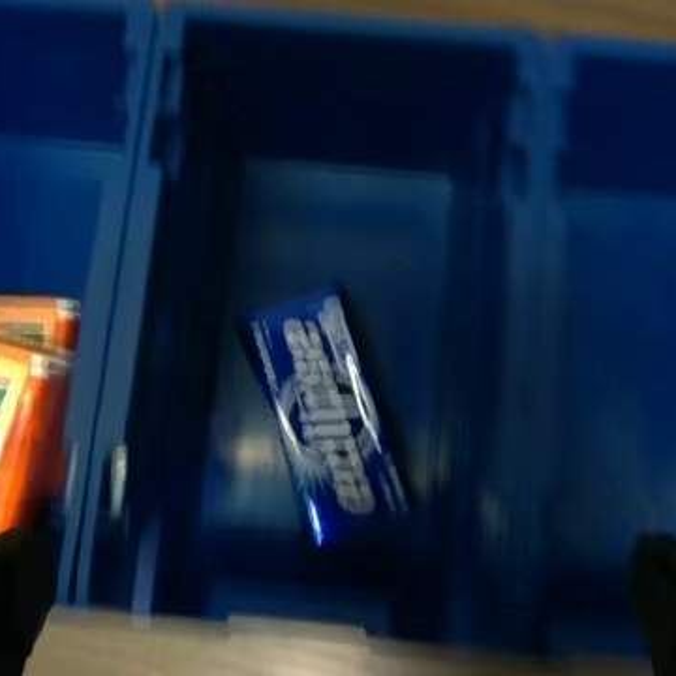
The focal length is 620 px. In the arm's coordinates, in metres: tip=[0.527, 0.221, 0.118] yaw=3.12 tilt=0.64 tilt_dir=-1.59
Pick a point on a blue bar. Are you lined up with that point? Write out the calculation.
Blue bar: pixel (327, 414)
Going straight down, the gripper lands at: (349, 485)
Offset right in the image ≈ -0.007 m
Offset up in the image ≈ 0.022 m
Image right, in the arm's axes = (cos(yaw), sin(yaw)) = (cos(3.12), sin(3.12)) = (-1.000, 0.022)
Image up, in the arm's axes = (-sin(yaw), cos(yaw)) = (-0.022, -1.000)
Move = offset right * image right + offset up * image up = -0.007 * (-1.000, 0.022) + 0.022 * (-0.022, -1.000) = (0.007, -0.022) m
Target = tip + move = (0.527, 0.221) + (0.007, -0.022) = (0.534, 0.199) m
Length of the move = sqrt(0.007^2 + (-0.022)^2) = 0.023 m
Lined up (within 0.02 m)? 0.023 >= 0.02, so no
